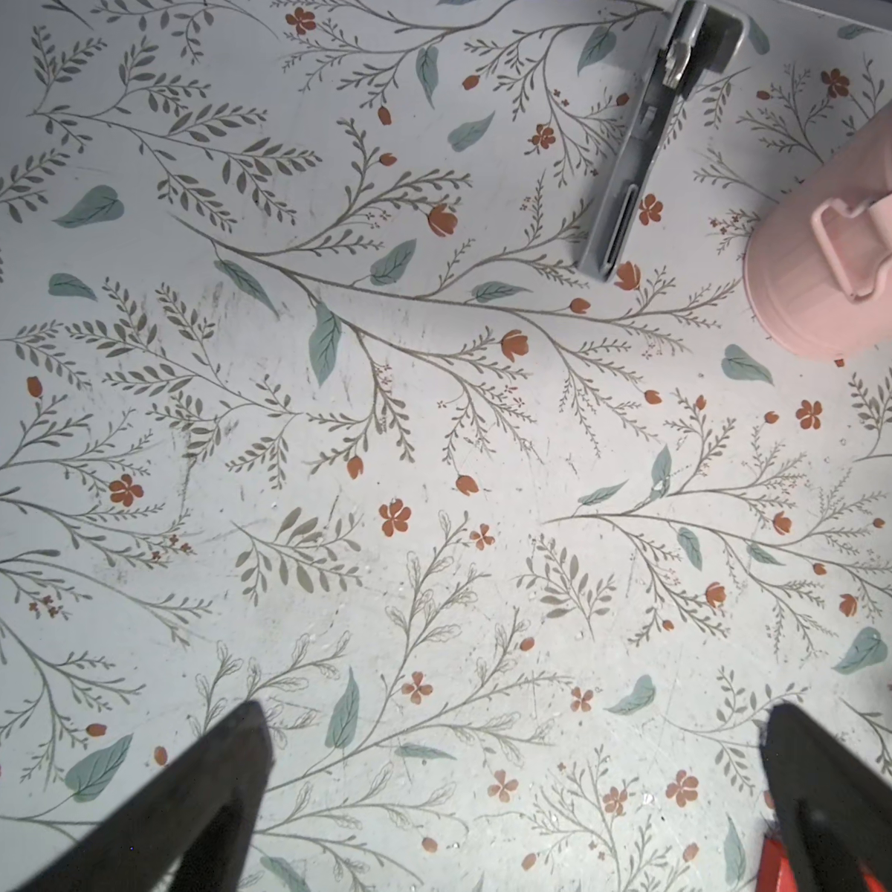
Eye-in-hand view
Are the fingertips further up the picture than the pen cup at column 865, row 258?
No.

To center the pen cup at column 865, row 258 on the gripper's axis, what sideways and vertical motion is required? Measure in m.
0.143 m right and 0.059 m up.

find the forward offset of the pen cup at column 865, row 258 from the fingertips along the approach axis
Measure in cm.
15.5 cm.

